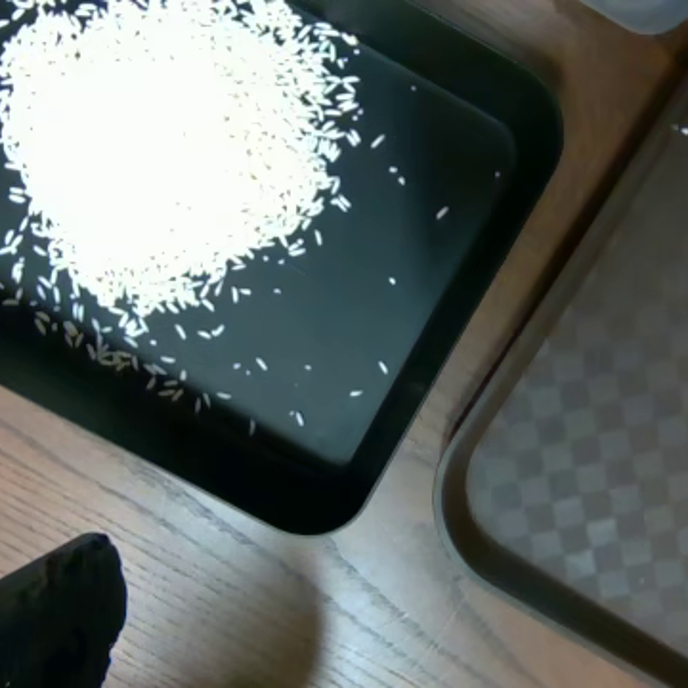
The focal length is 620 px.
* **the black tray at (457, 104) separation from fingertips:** 20.1 cm
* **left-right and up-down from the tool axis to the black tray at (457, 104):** 2.1 cm right / 5.0 cm up
